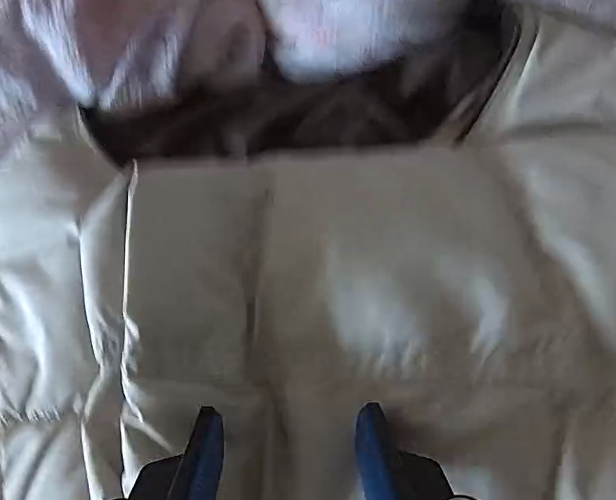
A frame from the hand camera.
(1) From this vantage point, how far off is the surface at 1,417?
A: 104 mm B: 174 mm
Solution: B
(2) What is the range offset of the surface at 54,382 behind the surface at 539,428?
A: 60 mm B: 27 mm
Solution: A
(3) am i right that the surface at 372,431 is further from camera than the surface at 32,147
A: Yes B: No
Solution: B
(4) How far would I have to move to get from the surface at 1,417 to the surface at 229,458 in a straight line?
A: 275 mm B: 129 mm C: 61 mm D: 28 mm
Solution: B
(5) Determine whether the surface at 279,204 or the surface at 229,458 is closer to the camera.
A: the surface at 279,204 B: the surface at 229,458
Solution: B
